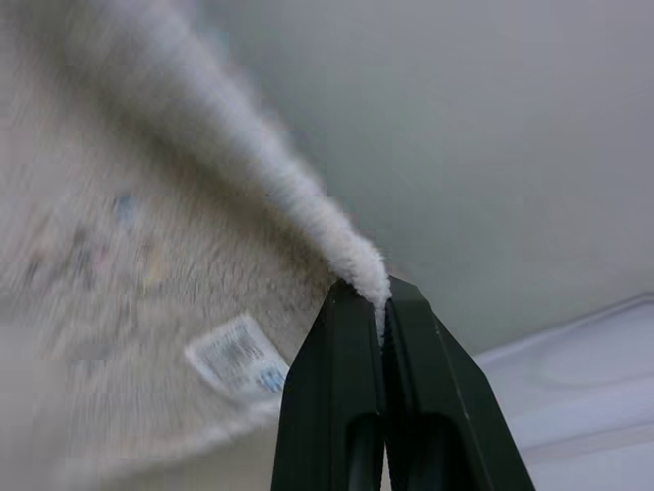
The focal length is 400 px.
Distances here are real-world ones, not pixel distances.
range pixel (325, 257) to pixel (340, 333): 2 cm
dist pixel (393, 304) to pixel (437, 345): 1 cm
viewer distance to pixel (437, 345): 7 cm
